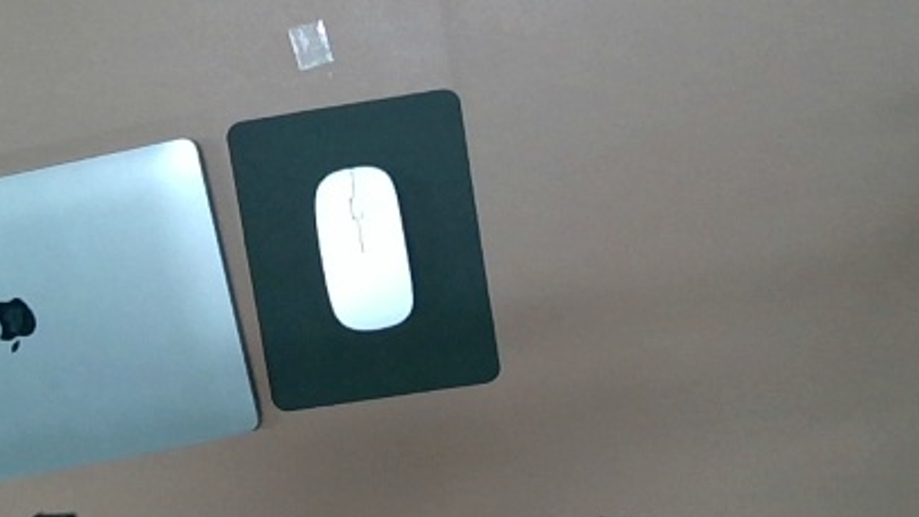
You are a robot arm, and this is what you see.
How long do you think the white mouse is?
4.5 inches.

